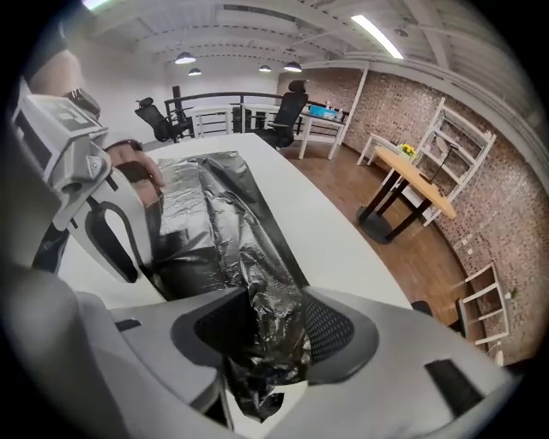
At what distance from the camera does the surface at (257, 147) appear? approx. 39cm
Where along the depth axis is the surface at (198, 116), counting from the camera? approx. 170cm
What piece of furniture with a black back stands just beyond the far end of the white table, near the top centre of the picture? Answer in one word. Chair
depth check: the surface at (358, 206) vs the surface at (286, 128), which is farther the surface at (358, 206)
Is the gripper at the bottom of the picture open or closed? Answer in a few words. It is open.
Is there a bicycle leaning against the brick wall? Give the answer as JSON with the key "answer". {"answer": "no"}
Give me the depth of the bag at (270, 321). approx. 10cm
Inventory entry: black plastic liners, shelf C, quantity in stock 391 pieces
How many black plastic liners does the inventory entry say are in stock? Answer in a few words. 391 pieces
